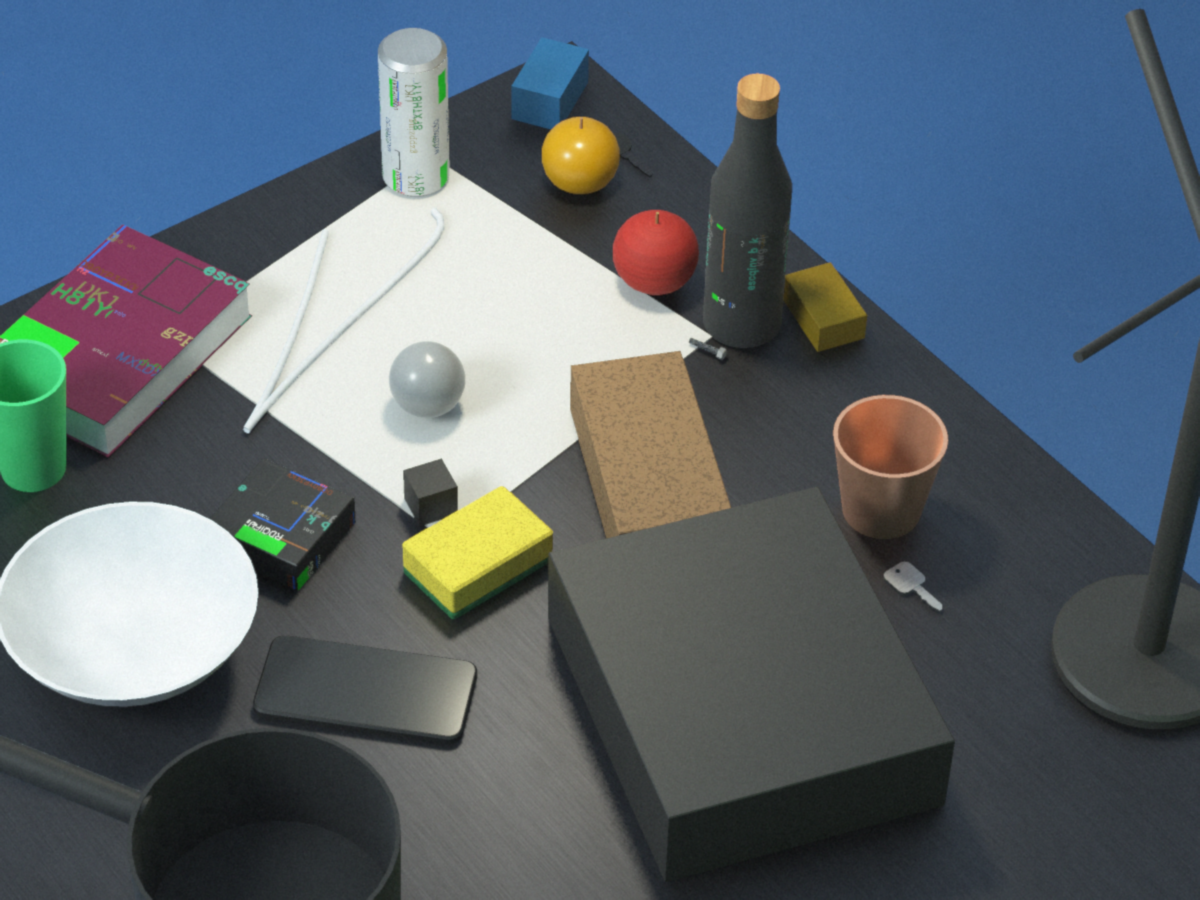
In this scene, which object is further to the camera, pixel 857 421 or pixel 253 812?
pixel 857 421

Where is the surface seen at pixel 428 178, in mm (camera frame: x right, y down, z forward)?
(-135, -214, 2530)

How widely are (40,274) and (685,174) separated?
3.512ft

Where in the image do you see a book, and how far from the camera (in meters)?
[131,331], 2.386 meters

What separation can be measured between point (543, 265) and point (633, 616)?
426 millimetres

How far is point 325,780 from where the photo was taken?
81.80 inches

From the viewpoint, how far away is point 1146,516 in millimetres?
3204

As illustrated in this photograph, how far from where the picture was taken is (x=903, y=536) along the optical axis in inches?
90.89

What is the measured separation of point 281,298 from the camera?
2463 mm

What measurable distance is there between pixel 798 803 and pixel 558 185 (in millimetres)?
652

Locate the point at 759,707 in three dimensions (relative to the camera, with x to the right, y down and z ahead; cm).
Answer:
(10.5, 16.9, 210.7)

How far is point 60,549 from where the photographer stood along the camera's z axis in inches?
88.07

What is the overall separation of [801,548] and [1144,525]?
1.070 metres

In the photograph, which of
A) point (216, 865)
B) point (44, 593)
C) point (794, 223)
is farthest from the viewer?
point (794, 223)

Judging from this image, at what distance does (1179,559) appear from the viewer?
2.147 metres

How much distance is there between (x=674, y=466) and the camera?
7.494ft

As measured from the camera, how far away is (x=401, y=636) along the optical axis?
2235 mm

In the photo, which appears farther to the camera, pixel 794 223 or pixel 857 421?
pixel 794 223
